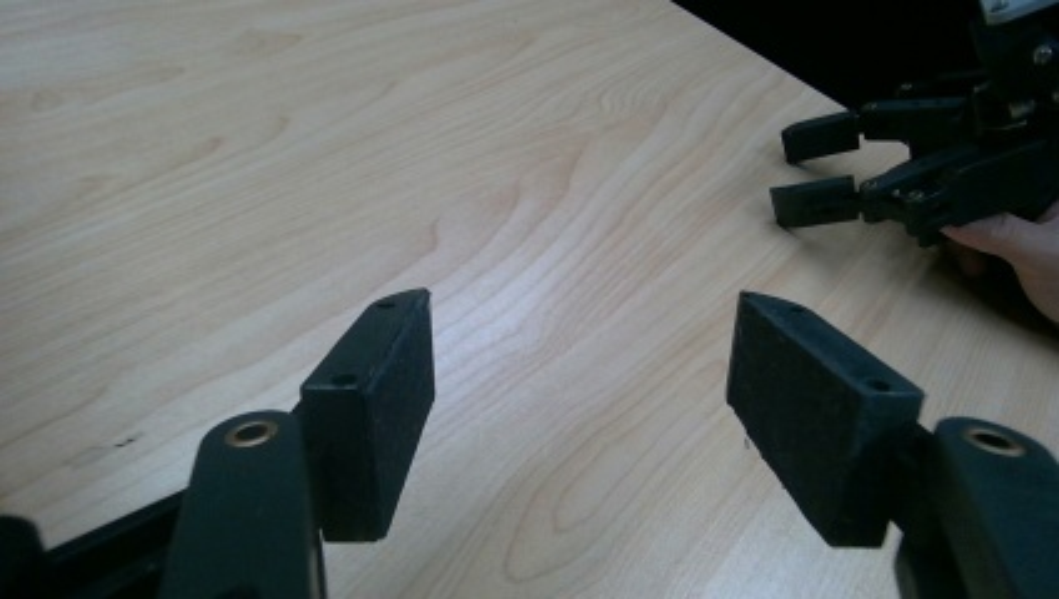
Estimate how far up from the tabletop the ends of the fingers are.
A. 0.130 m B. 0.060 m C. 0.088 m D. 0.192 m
C. 0.088 m
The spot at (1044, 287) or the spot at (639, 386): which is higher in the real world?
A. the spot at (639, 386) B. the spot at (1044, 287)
B. the spot at (1044, 287)
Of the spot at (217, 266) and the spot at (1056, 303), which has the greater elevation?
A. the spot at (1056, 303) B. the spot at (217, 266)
A. the spot at (1056, 303)
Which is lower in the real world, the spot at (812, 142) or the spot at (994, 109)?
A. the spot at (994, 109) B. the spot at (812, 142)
B. the spot at (812, 142)
